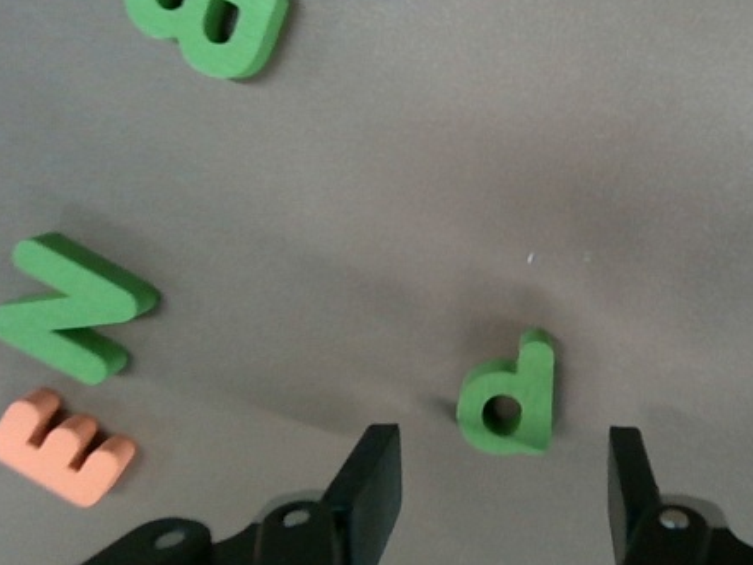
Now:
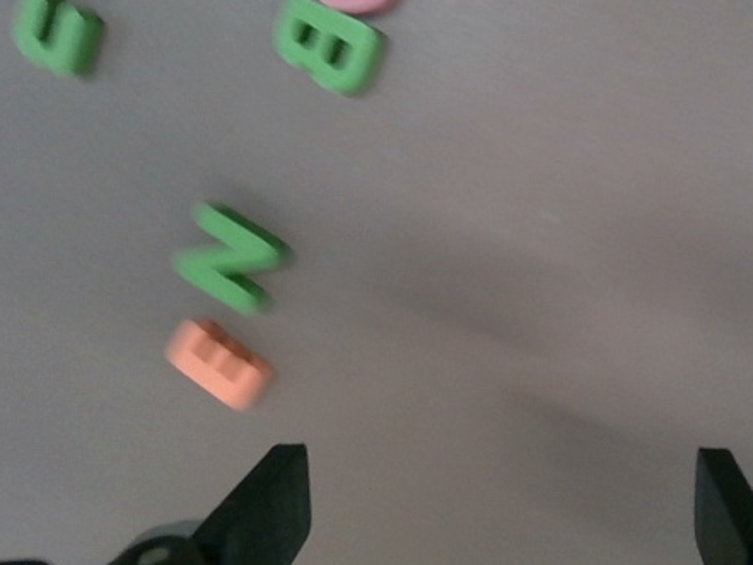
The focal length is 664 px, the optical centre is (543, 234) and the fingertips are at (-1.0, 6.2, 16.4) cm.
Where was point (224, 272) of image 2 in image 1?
[62, 329]
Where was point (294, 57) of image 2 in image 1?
[156, 26]
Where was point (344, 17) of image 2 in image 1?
out of view
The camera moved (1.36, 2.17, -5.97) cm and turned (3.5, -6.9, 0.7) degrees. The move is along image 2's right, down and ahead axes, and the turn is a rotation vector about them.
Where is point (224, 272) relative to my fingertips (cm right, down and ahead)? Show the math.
In image 1: (62, 329)
Lens distortion: small
With the camera's turn undone = (62, 329) rotated by (-3.5, 6.9, -0.7) degrees = (172, 367)
Parallax in y = 367 - 272 = 95 px
Pixels from centre = 367 - 234 = 133 px
Depth = (focal length · move down - pixels from centre · move ahead) / parallax = (664 · 2.17 - 133 · (-5.97)) / 95 = (1440.88 - (-794.01)) / 95 = 2234.89 / 95 = 23.5 cm
Right of the camera = (x - centre x) · depth / focal length = (224 - 543) · 23.5 / 664 = -11.3 cm
Down from the camera = (y - centre y) · depth / focal length = (272 - 234) · 23.5 / 664 = 1.3 cm
From the fingertips = (right, down, depth) - fingertips = (-11.3, 1.3, 23.5) - (-1.0, 6.2, 16.4) = (-10.3, -4.9, 7.1) cm
Between the fingers? no
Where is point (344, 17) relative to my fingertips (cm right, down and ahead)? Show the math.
In image 1: out of view, so can't triangulate
Depth ≈ 21.3 cm
Right of the camera = (x - centre x) · depth / focal length = (344 - 543) · 21.3 / 664 = -6.4 cm
Down from the camera = (y - centre y) · depth / focal length = (17 - 234) · 21.3 / 664 = -7.0 cm
From the fingertips = (right, down, depth) - fingertips = (-6.4, -7.0, 21.3) - (-1.0, 6.2, 16.4) = (-5.4, -13.2, 4.9) cm
Between the fingers? no
